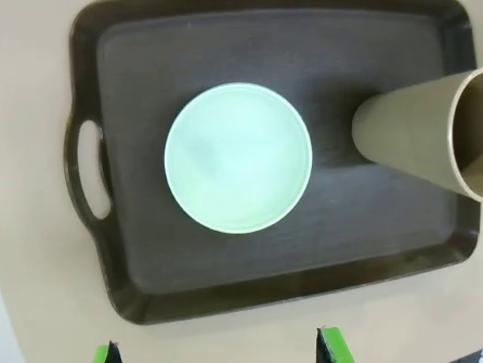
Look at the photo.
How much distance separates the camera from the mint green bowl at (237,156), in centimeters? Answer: 34.3 cm
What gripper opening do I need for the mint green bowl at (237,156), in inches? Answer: 4.5 in
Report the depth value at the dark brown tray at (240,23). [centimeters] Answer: 32.5 cm
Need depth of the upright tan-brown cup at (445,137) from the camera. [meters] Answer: 0.205 m
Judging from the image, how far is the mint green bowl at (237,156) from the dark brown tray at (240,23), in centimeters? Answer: 12.2 cm
